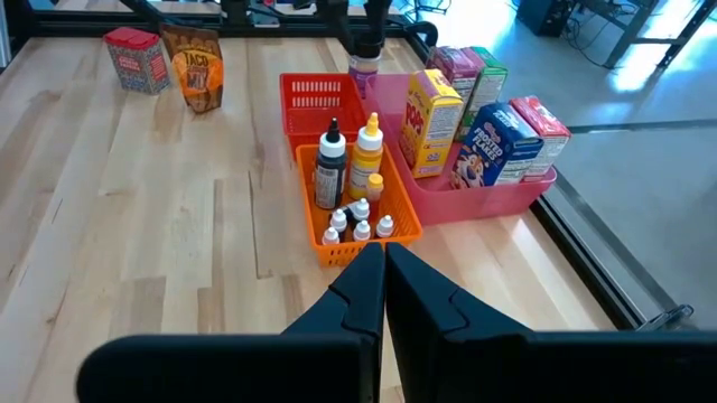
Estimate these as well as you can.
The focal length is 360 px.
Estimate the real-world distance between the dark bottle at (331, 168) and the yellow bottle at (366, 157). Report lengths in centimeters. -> about 4.2 centimeters
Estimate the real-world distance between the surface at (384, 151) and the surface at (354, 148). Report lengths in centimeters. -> about 4.8 centimeters
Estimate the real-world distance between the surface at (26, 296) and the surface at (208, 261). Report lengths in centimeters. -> about 16.2 centimeters
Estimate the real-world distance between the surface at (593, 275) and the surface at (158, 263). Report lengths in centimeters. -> about 47.5 centimeters
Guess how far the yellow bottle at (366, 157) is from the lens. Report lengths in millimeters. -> about 405 millimeters
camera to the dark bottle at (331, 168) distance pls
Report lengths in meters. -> about 0.399 meters
